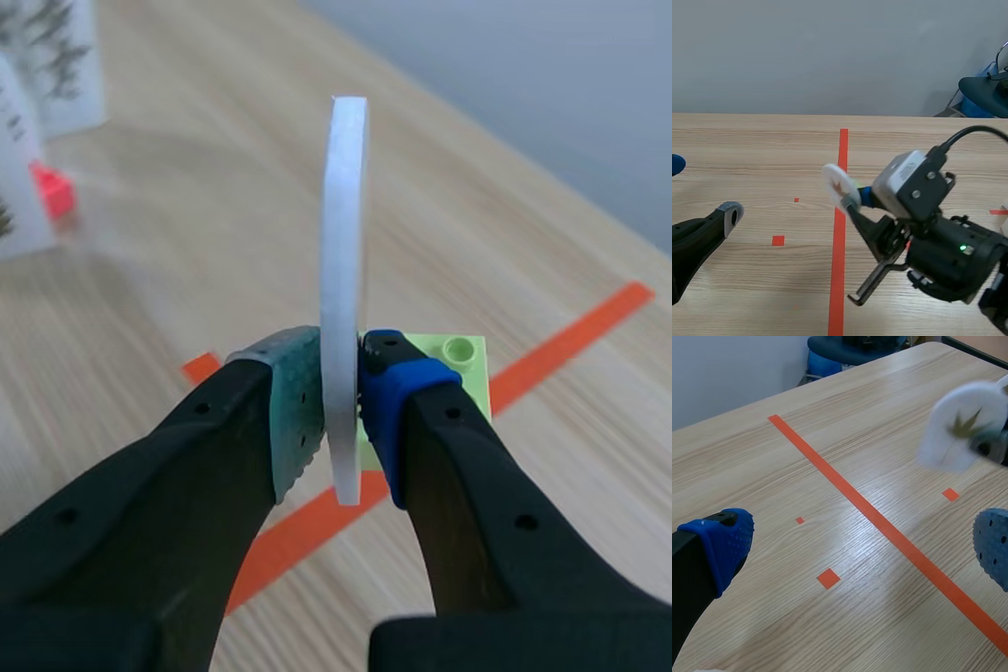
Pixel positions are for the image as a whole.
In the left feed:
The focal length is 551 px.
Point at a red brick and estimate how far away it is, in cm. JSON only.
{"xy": [52, 195], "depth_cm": 32.7}
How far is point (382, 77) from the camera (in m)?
0.581
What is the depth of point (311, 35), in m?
0.613
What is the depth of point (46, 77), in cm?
35.9
